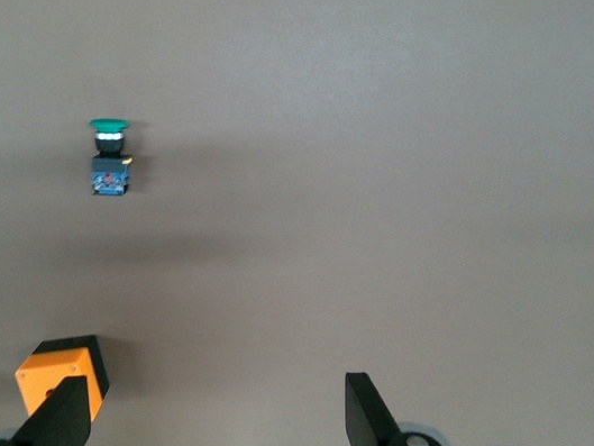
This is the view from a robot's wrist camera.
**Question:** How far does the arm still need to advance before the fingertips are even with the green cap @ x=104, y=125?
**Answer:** 293 millimeters forward.

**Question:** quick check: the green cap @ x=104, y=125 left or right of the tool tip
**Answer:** Easy: left.

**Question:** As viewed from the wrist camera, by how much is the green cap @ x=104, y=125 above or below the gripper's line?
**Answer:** About 126 millimeters up.

